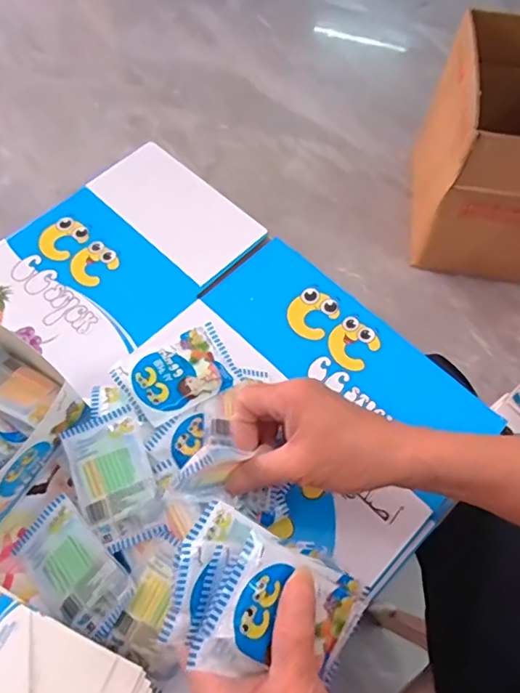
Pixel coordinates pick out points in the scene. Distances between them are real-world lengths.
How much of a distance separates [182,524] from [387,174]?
3.652 feet

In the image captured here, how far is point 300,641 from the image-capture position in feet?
0.99

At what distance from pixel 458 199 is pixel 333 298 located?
0.61 m

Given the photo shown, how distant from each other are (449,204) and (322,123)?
53.2 centimetres

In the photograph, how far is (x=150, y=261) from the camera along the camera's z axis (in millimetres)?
566

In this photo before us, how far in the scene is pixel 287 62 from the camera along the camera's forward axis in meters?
1.54

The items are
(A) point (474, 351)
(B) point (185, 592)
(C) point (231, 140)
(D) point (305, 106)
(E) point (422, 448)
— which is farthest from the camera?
(D) point (305, 106)

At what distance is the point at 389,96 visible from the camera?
59.02 inches

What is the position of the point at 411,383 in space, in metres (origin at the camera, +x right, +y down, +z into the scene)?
(0.143, 0.035, 0.509)

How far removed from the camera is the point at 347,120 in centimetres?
143.8

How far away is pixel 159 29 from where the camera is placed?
5.061 feet

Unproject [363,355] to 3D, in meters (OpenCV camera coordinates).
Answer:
(0.100, 0.009, 0.522)

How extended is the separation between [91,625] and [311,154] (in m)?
1.18

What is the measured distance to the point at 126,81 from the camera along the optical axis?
4.471ft

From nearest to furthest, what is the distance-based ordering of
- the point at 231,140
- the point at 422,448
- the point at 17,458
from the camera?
the point at 422,448
the point at 17,458
the point at 231,140

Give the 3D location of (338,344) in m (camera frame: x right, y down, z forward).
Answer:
(0.076, -0.002, 0.526)

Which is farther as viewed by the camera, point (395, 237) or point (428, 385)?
point (395, 237)

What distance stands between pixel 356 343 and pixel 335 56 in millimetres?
1324

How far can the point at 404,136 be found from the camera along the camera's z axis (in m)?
1.37

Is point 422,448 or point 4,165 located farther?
point 4,165

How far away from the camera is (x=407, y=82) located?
4.872 feet

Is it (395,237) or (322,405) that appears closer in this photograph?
(322,405)

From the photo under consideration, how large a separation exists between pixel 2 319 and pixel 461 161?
0.81 meters
